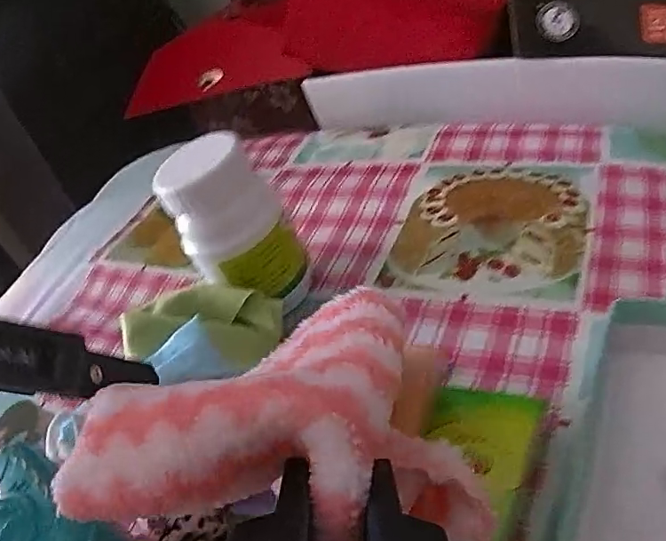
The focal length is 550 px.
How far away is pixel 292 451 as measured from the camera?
110 mm

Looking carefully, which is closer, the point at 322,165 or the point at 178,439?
the point at 178,439

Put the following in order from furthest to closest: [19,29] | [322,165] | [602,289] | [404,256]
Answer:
[19,29] > [322,165] > [404,256] > [602,289]

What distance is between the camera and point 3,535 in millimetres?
141

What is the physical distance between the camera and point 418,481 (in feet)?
0.386

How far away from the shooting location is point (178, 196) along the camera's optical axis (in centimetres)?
25.9

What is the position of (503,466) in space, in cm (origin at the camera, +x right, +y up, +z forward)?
(6.0, -6.7, 17.5)

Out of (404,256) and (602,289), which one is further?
(404,256)

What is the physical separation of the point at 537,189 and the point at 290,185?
7.37 inches

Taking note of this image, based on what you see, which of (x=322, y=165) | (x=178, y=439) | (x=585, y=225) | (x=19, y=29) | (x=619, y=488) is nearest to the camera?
(x=178, y=439)

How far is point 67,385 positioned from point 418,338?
0.169m

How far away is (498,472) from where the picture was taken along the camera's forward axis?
17.3cm

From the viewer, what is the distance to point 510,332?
0.249 meters

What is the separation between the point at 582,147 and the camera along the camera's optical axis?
0.332 metres

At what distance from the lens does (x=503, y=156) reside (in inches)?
13.87

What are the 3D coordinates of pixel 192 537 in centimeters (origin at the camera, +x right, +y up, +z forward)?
(-4.9, -9.0, 16.6)

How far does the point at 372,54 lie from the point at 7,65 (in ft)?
1.579

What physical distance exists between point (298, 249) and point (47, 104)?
0.547 meters

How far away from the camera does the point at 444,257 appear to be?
0.995ft

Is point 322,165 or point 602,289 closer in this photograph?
point 602,289

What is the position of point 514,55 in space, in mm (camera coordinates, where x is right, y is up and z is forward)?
(144, 175, 398)

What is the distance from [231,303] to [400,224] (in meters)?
0.121

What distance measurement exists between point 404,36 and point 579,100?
156 millimetres
